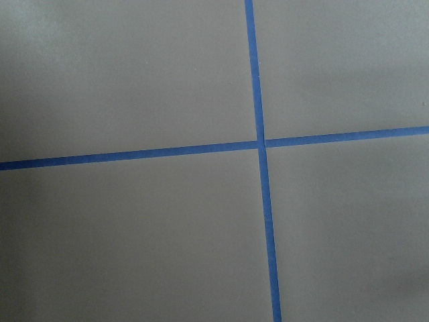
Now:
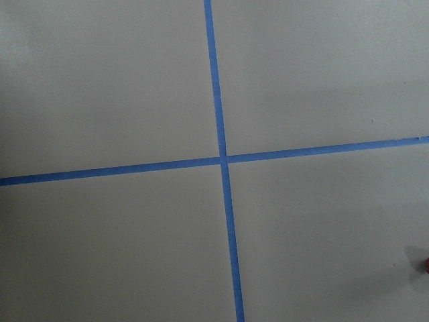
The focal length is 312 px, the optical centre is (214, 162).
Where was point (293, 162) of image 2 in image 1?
[336, 147]
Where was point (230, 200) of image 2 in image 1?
[268, 186]
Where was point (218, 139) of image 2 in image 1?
[256, 121]
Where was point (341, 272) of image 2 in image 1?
[385, 265]
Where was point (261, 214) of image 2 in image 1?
[301, 202]
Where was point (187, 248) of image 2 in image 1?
[222, 236]
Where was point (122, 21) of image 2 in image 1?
out of view
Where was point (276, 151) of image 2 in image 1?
[318, 136]
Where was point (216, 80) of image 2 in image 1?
[254, 59]
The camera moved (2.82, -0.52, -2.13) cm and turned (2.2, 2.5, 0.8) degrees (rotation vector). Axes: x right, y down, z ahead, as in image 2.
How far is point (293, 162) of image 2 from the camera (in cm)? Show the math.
In image 1: (336, 147)
Lens distortion: small
Without the rotation = (336, 147) rotated by (-2.2, -2.5, -0.8) degrees = (320, 158)
Parallax in x = 320 - 293 = 27 px
Pixels from centre = 320 - 214 = 106 px
Depth = (focal length * move right - pixels from centre * move ahead) / parallax = (312 * 2.82 - 106 * (-2.13)) / 27 = (879.84 - (-225.78)) / 27 = 1105.62 / 27 = 40.9 cm
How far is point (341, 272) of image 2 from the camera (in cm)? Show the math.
In image 1: (385, 265)
Lens distortion: small
Without the rotation = (385, 265) rotated by (-2.2, -2.5, -0.8) degrees = (371, 274)
Parallax in x = 371 - 341 = 30 px
Pixels from centre = 371 - 214 = 157 px
Depth = (focal length * move right - pixels from centre * move ahead) / parallax = (312 * 2.82 - 157 * (-2.13)) / 30 = (879.84 - (-334.41)) / 30 = 1214.25 / 30 = 40.5 cm
